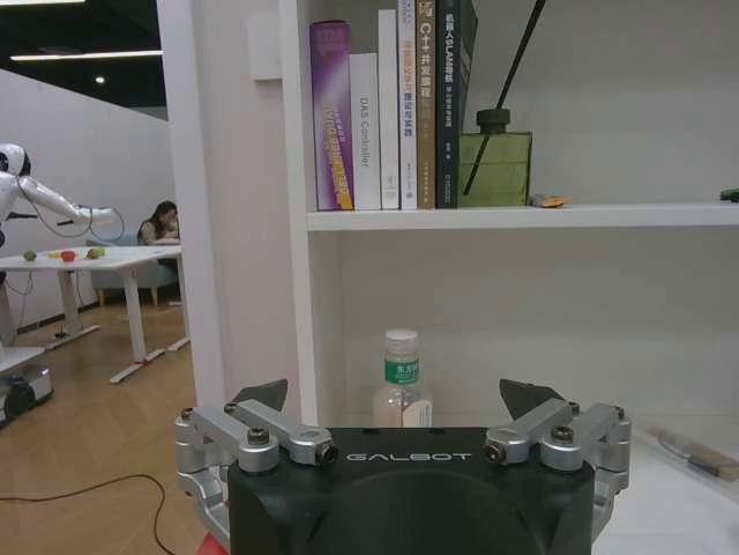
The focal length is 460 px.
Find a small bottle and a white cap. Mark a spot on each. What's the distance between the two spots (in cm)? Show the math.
Small bottle: at (401, 404), depth: about 52.0 cm
White cap: at (401, 341), depth: about 51.7 cm
Gap in the image plane: about 7.2 cm
Depth gap = 52.0 - 51.7 = 0.3 cm
Total distance = sqrt(gap in the image plane^2 + depth gap^2) = sqrt(7.2^2 + 0.3^2) = 7.2 cm
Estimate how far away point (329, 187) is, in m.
0.522
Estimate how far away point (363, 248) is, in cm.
71.3
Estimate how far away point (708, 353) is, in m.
0.707
